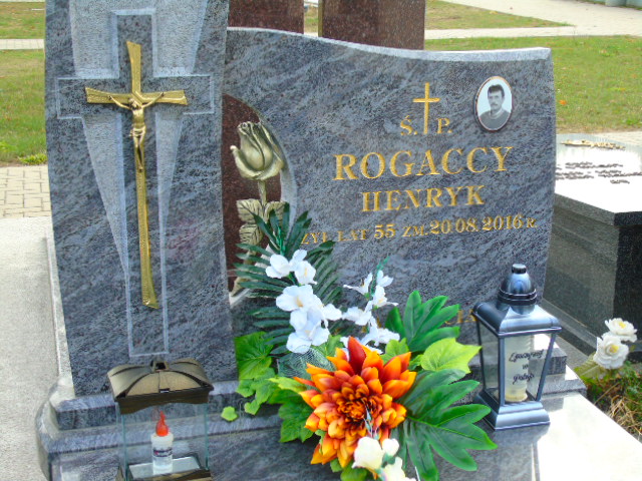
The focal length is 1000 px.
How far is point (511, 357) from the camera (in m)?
1.90
